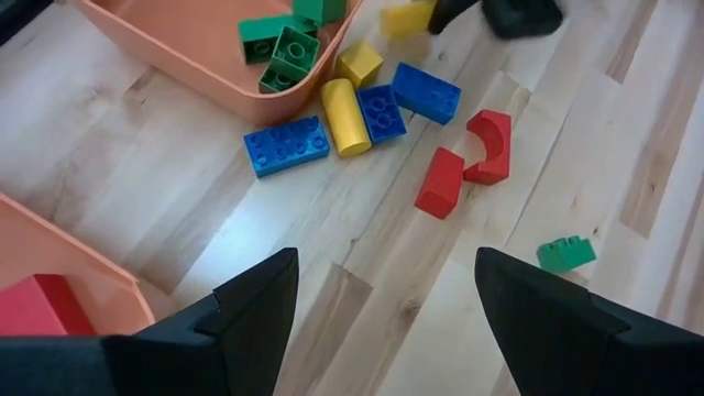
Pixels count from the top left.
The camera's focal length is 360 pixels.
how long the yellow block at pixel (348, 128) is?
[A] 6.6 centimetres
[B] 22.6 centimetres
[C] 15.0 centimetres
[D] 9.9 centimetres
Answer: A
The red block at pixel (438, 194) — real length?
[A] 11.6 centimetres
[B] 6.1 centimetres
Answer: B
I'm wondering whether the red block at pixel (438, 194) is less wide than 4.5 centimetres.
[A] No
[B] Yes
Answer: B
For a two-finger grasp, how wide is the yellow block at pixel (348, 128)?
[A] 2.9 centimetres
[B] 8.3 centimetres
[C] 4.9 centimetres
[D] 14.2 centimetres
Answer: A
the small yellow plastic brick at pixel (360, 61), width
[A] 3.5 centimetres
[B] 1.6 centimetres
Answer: A
